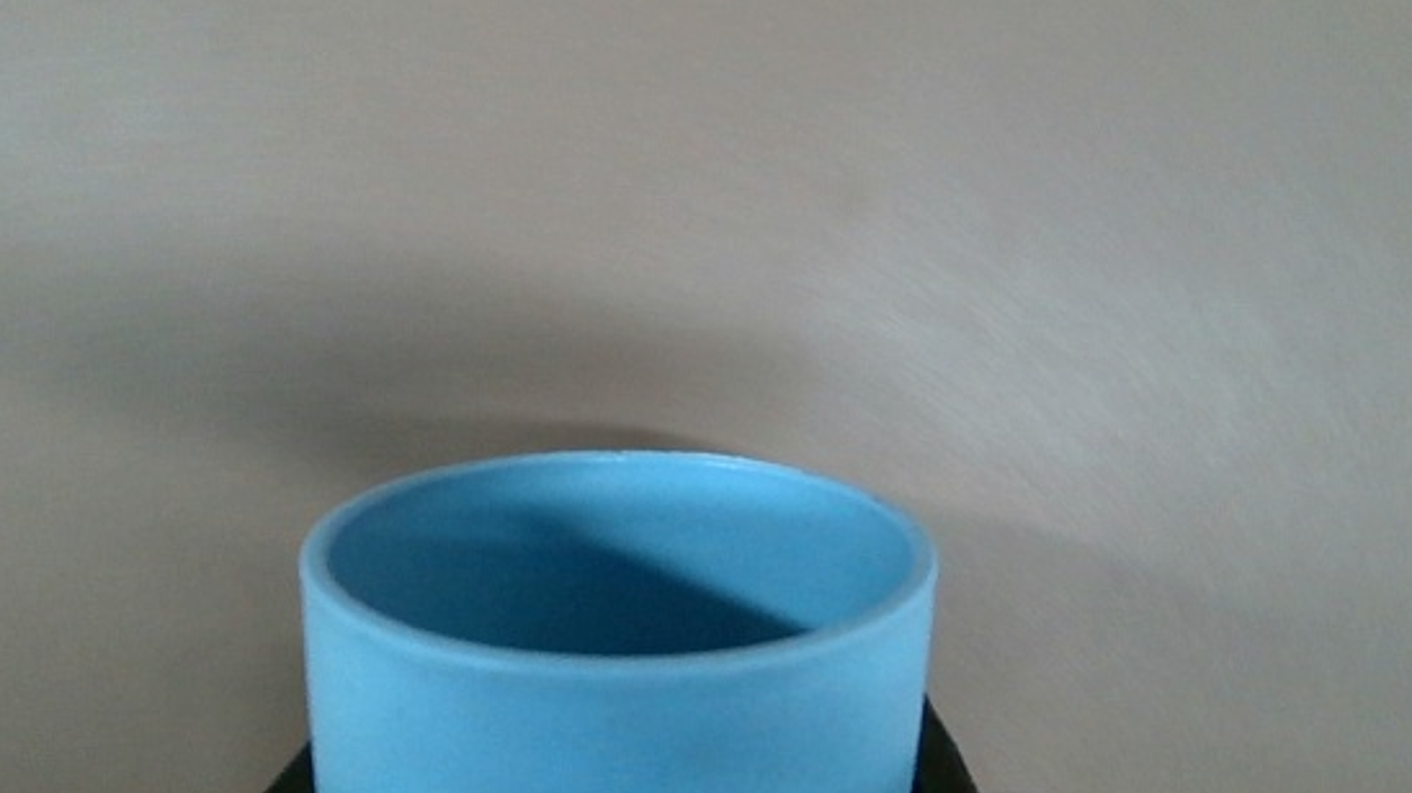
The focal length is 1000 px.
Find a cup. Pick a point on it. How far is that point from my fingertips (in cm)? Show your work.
Where the fingertips would meet: pixel (636, 727), depth ≈ 16.4 cm
Cup: pixel (619, 681), depth ≈ 9.2 cm
Forward = object depth - fingertip depth = 9.2 - 16.4 = -7.2 cm
Right of the fingertips ≈ 0.3 cm
Down from the fingertips ≈ -3.1 cm
Straight-line distance = √(forward² + right² + down²) = √((-7.2)² + 0.3² + (-3.1)²) = 7.8 cm
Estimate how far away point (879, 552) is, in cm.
13.7
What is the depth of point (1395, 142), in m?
0.197
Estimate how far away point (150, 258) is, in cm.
20.8
